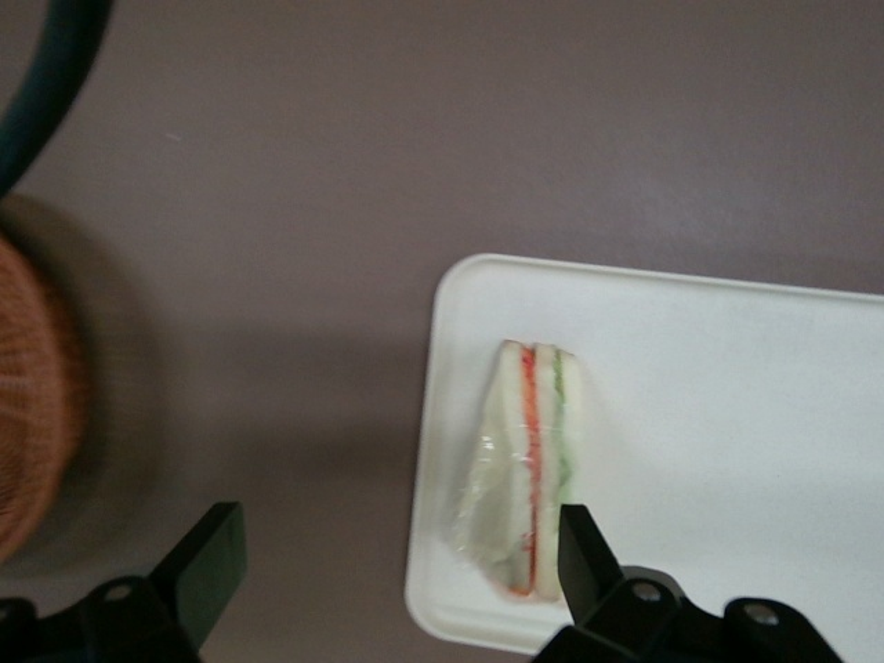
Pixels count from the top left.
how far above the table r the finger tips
19.7 centimetres

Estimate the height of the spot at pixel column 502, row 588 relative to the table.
1.6 centimetres

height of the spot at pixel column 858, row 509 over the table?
0.0 centimetres

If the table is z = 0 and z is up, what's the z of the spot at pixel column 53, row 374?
5.5 centimetres

